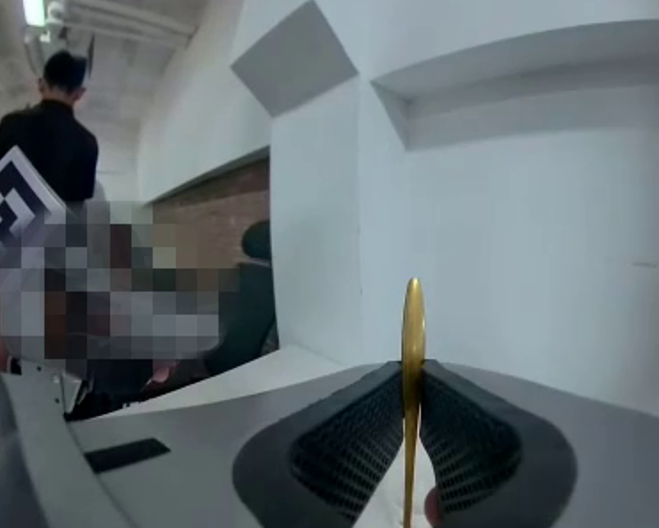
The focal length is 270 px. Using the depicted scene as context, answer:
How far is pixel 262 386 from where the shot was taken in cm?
63.2

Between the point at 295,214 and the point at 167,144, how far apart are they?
205.3 cm

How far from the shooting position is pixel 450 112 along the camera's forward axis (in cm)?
54.4

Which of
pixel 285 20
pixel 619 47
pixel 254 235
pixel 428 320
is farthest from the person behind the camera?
pixel 254 235

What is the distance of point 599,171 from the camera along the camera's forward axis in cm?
32.9

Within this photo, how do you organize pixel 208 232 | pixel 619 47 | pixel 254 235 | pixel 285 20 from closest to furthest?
pixel 619 47 → pixel 285 20 → pixel 254 235 → pixel 208 232

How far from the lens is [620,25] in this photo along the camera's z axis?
157 millimetres

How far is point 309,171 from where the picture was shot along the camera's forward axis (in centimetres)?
68.8

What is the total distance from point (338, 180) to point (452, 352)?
1.731 ft

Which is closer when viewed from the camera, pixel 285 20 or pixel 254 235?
pixel 285 20

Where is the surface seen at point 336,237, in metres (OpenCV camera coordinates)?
(0.015, -0.062, 0.640)

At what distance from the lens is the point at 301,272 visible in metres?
0.776

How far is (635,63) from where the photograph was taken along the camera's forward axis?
209 millimetres

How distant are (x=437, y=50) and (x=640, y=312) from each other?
0.691m

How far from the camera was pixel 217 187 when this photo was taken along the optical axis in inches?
64.05

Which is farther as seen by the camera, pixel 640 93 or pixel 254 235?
pixel 254 235

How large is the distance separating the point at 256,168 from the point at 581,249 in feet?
4.259

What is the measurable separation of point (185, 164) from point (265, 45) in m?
1.382

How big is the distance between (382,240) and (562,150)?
0.456 m

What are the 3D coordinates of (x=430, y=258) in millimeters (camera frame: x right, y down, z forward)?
(255, -10, 653)

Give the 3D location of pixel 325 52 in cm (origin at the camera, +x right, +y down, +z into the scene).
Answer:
(-3.6, -47.1, 51.2)

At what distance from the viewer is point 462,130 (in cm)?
53.0

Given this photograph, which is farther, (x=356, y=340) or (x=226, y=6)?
(x=226, y=6)
